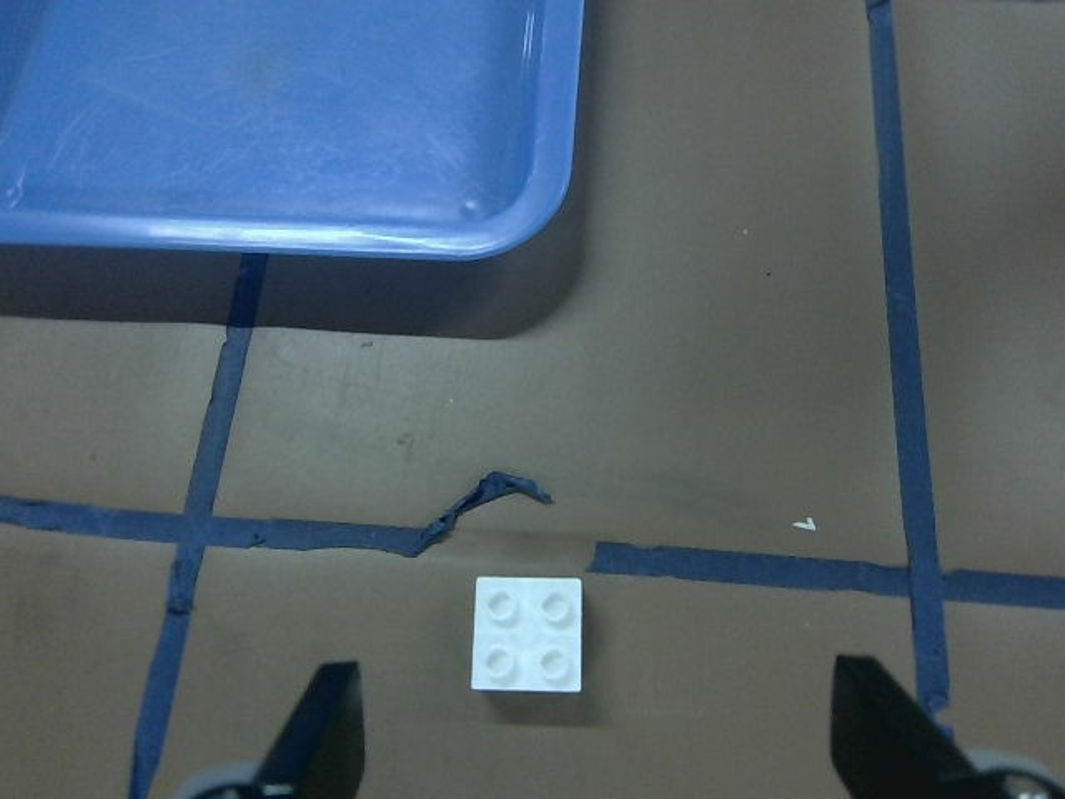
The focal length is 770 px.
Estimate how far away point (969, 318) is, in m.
0.27
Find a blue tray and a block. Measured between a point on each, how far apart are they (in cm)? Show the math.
Blue tray: at (272, 125), depth ≈ 31.2 cm
Block: at (526, 616), depth ≈ 22.7 cm
Difference across the image ≈ 20.3 cm
Depth difference = 31.2 - 22.7 = 8.5 cm
Total distance = √(difference across the image² + depth difference²) = √(20.3² + 8.5²) = 22.0 cm
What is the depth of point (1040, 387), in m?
0.26
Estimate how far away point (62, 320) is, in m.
0.29
